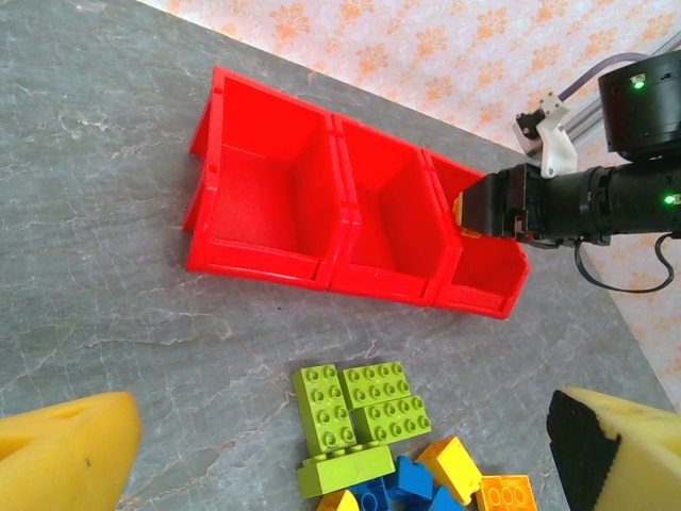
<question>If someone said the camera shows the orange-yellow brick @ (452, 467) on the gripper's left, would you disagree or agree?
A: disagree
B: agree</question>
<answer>A</answer>
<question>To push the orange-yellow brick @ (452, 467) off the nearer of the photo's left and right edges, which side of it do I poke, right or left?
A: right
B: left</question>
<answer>B</answer>
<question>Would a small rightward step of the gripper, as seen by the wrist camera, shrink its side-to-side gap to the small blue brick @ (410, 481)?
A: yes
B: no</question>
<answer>A</answer>
